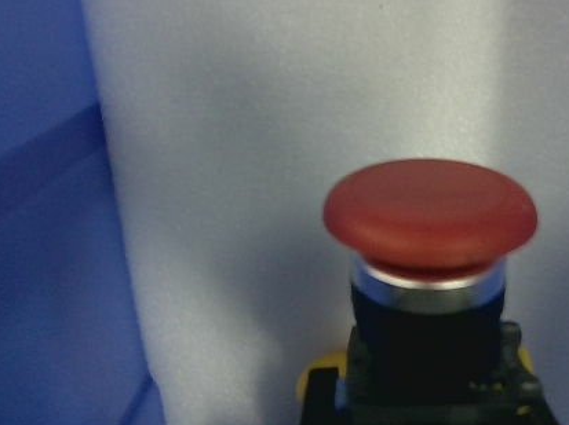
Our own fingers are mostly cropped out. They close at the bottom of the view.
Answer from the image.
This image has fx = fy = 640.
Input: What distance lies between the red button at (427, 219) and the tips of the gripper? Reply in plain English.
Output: Distance from the claw tips to the red button at (427, 219) is estimated at 5.7 cm.
